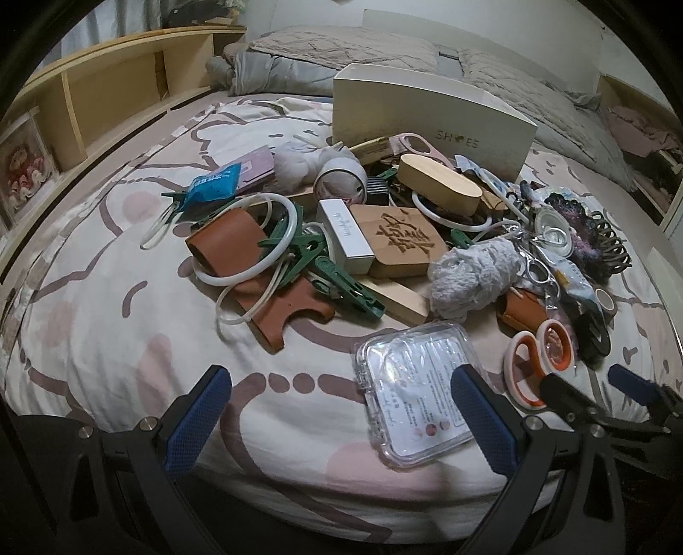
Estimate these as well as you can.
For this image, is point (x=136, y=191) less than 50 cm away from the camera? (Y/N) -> Y
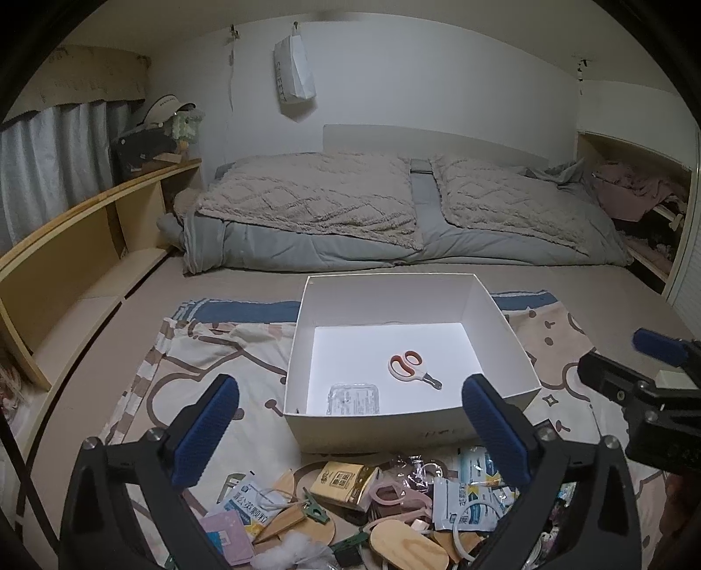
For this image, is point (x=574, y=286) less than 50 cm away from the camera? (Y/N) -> N
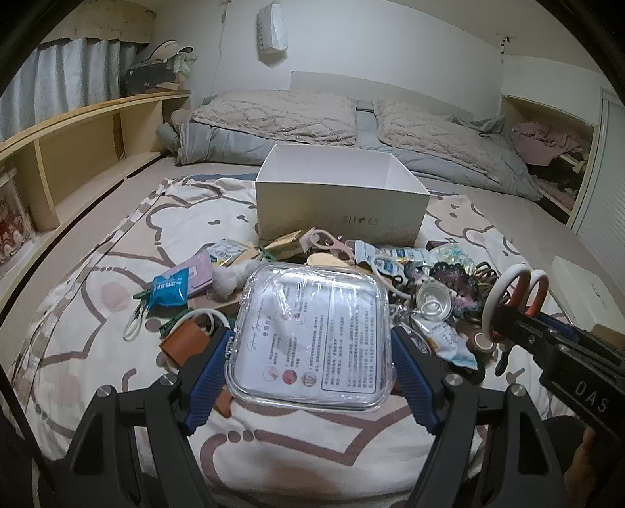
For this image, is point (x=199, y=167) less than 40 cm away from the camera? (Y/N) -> N
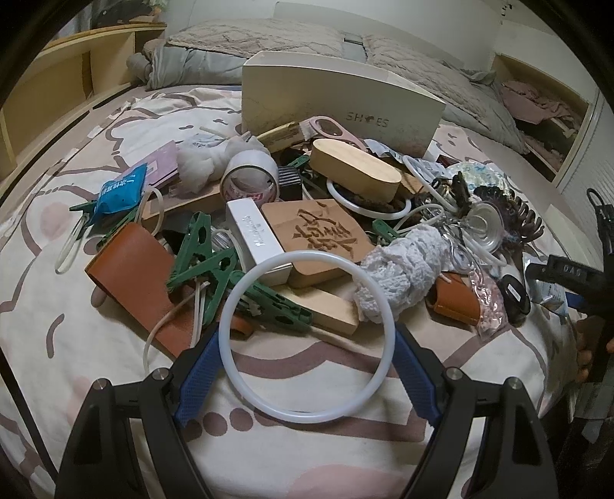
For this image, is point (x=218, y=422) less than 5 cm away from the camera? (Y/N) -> N
